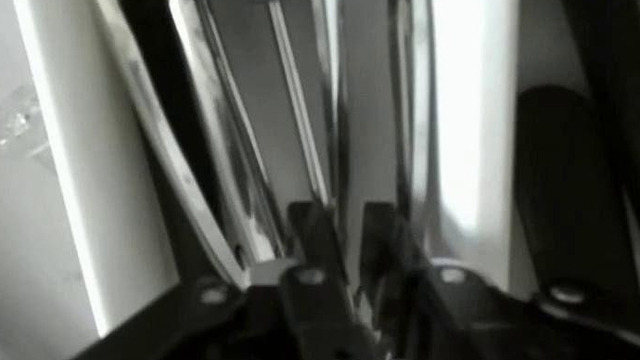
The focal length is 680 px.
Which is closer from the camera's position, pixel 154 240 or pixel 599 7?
pixel 599 7

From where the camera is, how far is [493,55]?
0.14 metres

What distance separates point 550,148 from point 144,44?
10.8 cm

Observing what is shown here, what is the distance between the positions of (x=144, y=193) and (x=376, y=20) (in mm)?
78

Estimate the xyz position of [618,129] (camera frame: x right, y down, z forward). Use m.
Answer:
(0.072, -0.012, 0.180)

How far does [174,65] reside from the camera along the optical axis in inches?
6.56

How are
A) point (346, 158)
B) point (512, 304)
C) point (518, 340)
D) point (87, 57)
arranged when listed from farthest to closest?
1. point (346, 158)
2. point (87, 57)
3. point (512, 304)
4. point (518, 340)

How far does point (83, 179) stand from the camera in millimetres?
158

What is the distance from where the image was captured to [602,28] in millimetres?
167

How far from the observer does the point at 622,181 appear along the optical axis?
19.3cm

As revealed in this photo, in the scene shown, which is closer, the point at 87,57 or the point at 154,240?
the point at 87,57

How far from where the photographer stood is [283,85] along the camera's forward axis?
17.6cm

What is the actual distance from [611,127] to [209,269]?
11.2cm

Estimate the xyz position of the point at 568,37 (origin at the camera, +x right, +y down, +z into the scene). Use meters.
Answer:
(0.061, -0.036, 0.181)

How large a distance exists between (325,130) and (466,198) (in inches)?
1.59

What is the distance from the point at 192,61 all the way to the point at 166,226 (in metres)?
0.06

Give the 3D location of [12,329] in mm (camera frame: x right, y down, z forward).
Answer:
(-109, 53, 228)

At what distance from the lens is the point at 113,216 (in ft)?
0.56

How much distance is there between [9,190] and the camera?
0.20 m

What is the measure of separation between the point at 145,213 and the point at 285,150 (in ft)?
0.14

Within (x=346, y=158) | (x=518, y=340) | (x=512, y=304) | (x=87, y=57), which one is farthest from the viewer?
(x=346, y=158)

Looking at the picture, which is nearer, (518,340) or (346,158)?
(518,340)

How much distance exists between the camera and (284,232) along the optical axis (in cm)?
18.5
